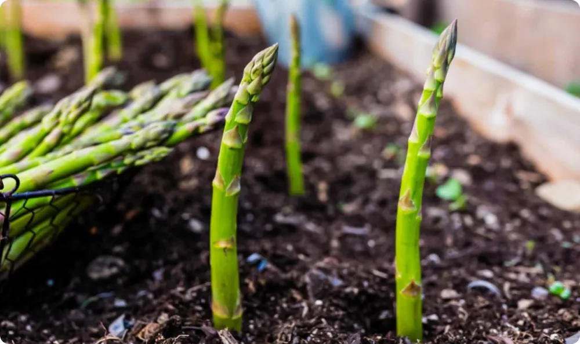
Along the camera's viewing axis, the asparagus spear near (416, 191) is 47.2 cm out.
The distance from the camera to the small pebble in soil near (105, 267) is 58.6 cm.
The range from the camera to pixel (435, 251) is 63.4 cm.
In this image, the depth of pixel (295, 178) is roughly 71.5 cm.
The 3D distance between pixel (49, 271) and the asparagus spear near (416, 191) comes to 26.0 cm.
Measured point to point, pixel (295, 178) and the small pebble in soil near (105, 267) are 19.2 cm apart.
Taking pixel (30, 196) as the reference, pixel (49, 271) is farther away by 8.5 cm.
